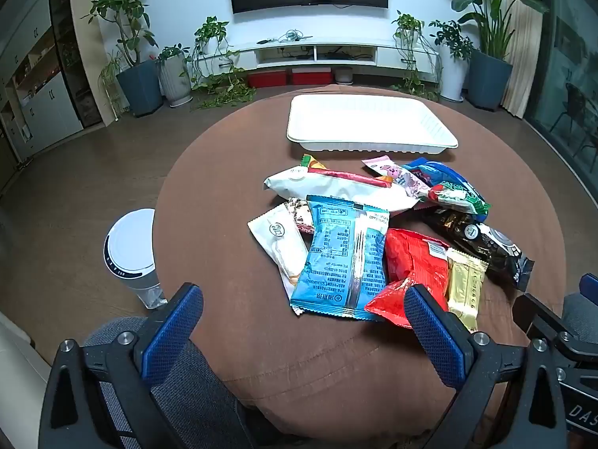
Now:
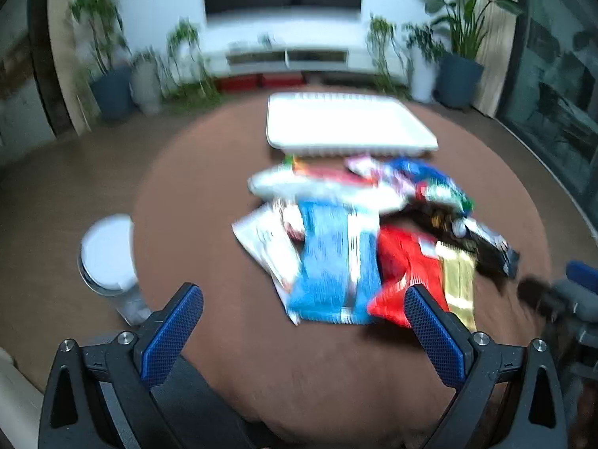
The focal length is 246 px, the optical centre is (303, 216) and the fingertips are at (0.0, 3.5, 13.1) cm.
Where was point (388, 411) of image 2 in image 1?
[386, 408]
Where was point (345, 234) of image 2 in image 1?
[352, 233]
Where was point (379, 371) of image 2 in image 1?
[378, 368]
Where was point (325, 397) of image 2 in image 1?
[319, 390]
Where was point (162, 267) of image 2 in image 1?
[177, 259]
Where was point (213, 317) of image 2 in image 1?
[220, 308]
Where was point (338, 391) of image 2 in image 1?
[332, 385]
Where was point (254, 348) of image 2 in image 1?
[256, 338]
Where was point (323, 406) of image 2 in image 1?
[316, 399]
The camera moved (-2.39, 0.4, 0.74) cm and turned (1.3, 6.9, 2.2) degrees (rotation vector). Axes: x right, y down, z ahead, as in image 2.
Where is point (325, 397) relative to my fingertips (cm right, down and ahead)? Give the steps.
In image 1: (319, 390)
Lens distortion: noticeable, but triangulation still works here
With the camera's turn undone = (319, 390) rotated by (-1.3, -6.9, -2.2) degrees = (296, 398)
Parallax in x = 296 − 325 = -29 px
Pixels from centre = 296 − 303 = -7 px
Depth = (focal length × move right − pixels from centre × move ahead) ÷ parallax = (246 × (-2.39) − (-7) × 0.74) ÷ (-29) = (-587.94 − (-5.18)) ÷ (-29) = -582.76 ÷ (-29) = 20.1 cm
Right of the camera ≈ 2.3 cm
Down from the camera ≈ 18.5 cm
From the fingertips = (right, down, depth) − fingertips = (2.3, 18.5, 20.1) − (0.0, 3.5, 13.1) = (2.3, 15.0, 7.0) cm
If I closed now, would that point be between the fingertips? no
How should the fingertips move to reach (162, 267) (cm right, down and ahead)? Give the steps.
In image 1: (177, 259)
Lens distortion: too large to triangulate
Estimated depth ≈ 29.1 cm
Right of the camera ≈ -19.3 cm
Down from the camera ≈ 7.1 cm
From the fingertips = (right, down, depth) − fingertips = (-19.3, 7.1, 29.1) − (0.0, 3.5, 13.1) = (-19.3, 3.6, 16.0) cm
If I closed now, would that point be between the fingertips? no
